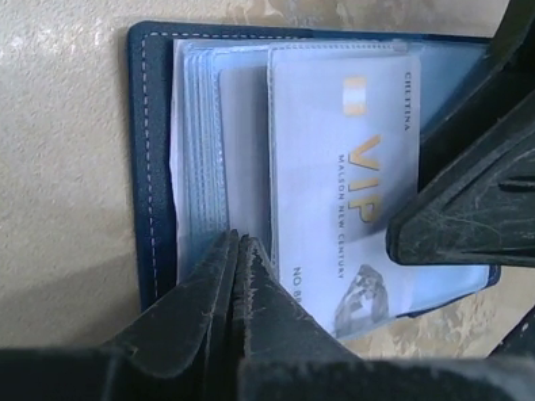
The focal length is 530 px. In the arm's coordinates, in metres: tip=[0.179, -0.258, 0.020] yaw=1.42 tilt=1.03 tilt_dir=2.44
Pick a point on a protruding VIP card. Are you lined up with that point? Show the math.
Protruding VIP card: pixel (344, 107)
Going straight down, the gripper lands at: (212, 241)
Error right in the picture ≈ 0.023 m
Error up in the picture ≈ 0.039 m
Picture right, in the arm's axes = (cos(yaw), sin(yaw)) = (cos(1.42), sin(1.42)) = (0.150, 0.989)
Picture up, in the arm's axes = (-sin(yaw), cos(yaw)) = (-0.989, 0.150)
Move = error right × picture right + error up × picture up = 0.023 × (0.150, 0.989) + 0.039 × (-0.989, 0.150) = (-0.035, 0.029) m
Goal = tip + move = (0.179, -0.258) + (-0.035, 0.029) = (0.144, -0.229) m
Length of the move = √((-0.035)² + 0.029²) = 0.045 m
Lined up (within 0.02 m)? 0.045 ≥ 0.02, so no
